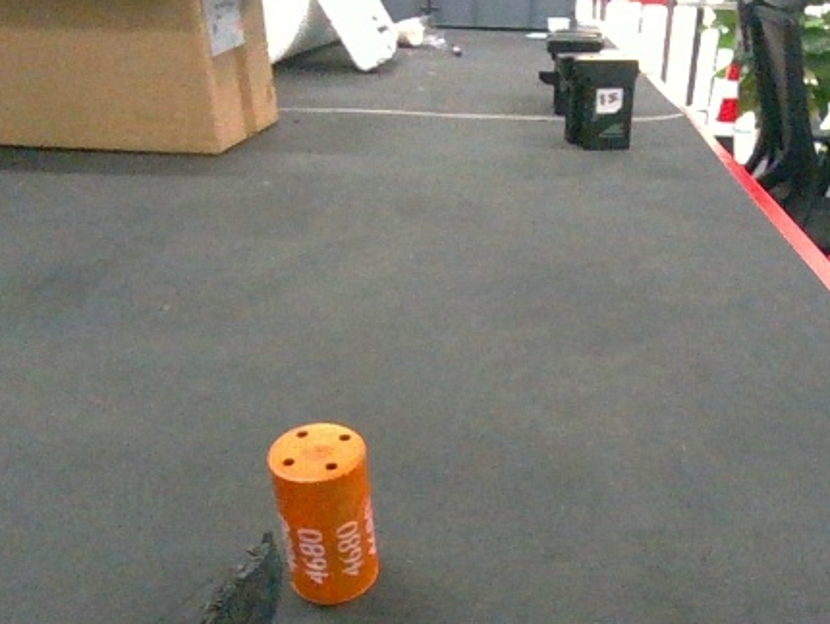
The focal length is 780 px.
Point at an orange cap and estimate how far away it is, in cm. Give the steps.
Position in the image: (319, 460)
Opposite edges: (314, 423), (333, 604)
Span in the image = √((333 − 314)² + (604 − 423)²) = 182 px
Real span ≈ 9.1 cm
Depth = focal length × real span ÷ span in the image = 780 × 9.1 ÷ 182 = 39.0 cm
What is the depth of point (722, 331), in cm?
68.3
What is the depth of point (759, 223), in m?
0.95
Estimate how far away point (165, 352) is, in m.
0.62
